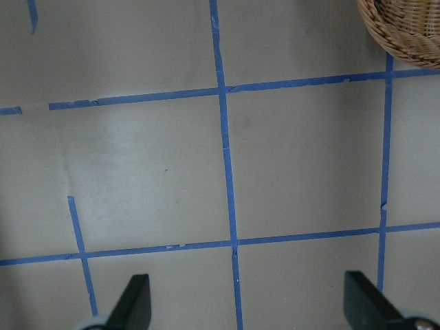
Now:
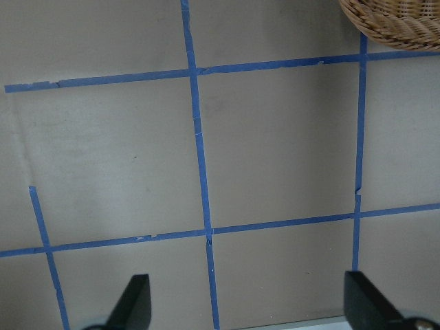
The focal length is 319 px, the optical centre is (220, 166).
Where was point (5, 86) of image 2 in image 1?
[49, 104]
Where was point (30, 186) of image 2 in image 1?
[69, 196]
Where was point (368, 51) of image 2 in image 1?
[395, 69]
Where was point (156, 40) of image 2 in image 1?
[188, 60]
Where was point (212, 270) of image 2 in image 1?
[238, 280]
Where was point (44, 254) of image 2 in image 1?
[79, 259]
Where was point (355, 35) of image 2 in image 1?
[381, 54]
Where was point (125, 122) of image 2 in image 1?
[157, 137]
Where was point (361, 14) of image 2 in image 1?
[387, 35]
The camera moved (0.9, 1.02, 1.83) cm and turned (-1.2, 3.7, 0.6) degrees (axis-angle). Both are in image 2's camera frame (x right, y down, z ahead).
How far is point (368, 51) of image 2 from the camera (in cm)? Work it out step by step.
Match in image 1: (395, 69)
Lens distortion: small
With the camera's turn undone = (395, 69) rotated by (1.2, -3.7, -0.6) degrees = (369, 63)
Parallax in y = 63 - 51 = 12 px
Pixels from centre = 63 - 166 = -103 px
Depth = (focal length * move down - pixels from centre * move ahead) / parallax = (319 * 1.02 - (-103) * 1.83) / 12 = (325.38 - (-188.49)) / 12 = 513.87 / 12 = 42.8 cm
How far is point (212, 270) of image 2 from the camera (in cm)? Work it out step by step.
Match in image 1: (238, 280)
Lens distortion: small
With the camera's turn undone = (238, 280) rotated by (1.2, -3.7, -0.6) degrees = (218, 272)
Parallax in x = 218 - 212 = 6 px, too small to triangulate
Depth by eye ~ 51.6 cm
